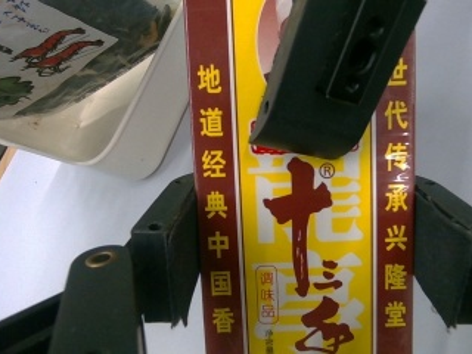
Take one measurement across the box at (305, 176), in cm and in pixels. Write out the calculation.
Real span ≈ 5.2 cm
Opposite edges: (195, 176), (413, 176)
Span in the image = 413 - 195 = 218 px
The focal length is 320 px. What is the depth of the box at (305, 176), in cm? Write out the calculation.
Distance from the camera = focal length · real span / span in the image = 320 · 5.2 / 218 = 7.6 cm
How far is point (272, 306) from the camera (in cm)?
7.9
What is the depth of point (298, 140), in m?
0.072
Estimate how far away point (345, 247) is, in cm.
7.8
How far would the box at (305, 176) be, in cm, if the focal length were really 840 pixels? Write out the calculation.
Distance from the camera = focal length · real span / span in the image = 840 · 5.2 / 218 = 20.0 cm
